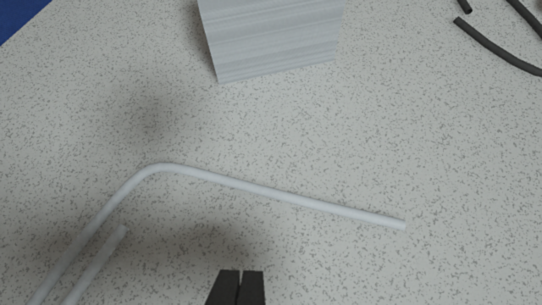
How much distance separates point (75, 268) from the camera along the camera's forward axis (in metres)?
0.17

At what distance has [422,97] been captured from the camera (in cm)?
22.2

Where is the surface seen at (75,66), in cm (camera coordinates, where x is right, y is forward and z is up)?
(-15.5, 24.7, 6.8)

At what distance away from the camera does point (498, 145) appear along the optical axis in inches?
7.94

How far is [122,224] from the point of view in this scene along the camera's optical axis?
0.18 meters

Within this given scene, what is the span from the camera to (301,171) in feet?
0.65

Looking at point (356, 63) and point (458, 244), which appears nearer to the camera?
point (458, 244)

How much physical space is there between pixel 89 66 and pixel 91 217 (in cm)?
12.8

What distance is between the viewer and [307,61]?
0.23 m

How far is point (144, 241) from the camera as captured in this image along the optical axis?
7.06 inches

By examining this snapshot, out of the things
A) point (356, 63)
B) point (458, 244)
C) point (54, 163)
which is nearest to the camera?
point (458, 244)

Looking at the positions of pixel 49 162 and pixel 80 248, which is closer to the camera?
pixel 80 248

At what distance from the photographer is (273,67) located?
231mm

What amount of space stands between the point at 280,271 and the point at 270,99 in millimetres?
118

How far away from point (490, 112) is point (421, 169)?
2.81 inches

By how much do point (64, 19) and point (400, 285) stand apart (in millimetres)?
333

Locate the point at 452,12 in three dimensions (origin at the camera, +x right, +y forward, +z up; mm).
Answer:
(154, 263, 119)
